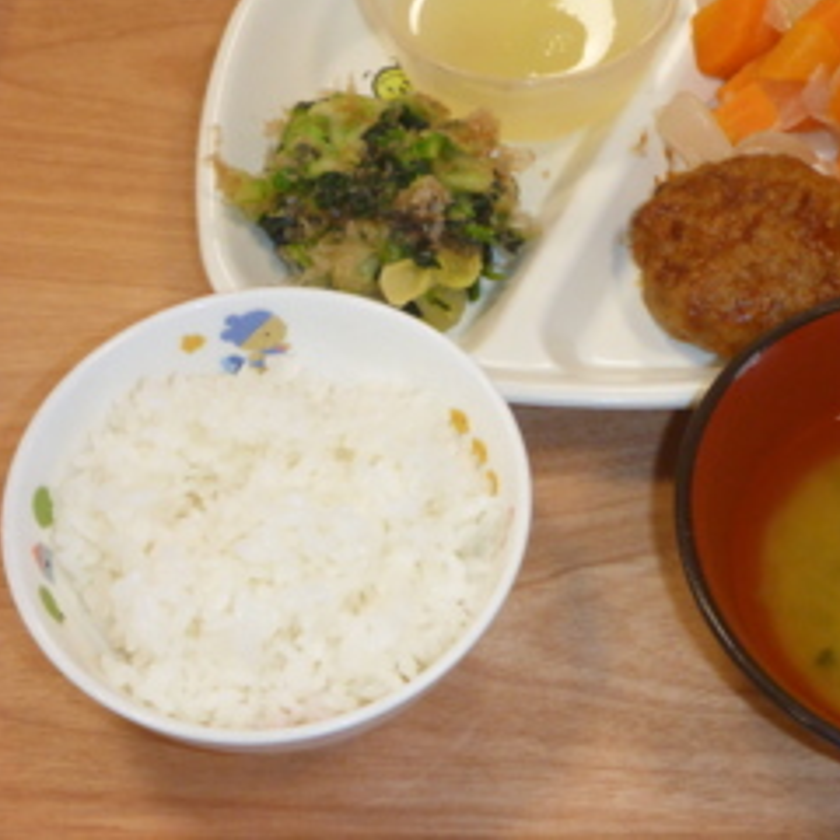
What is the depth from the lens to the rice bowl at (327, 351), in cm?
41.0
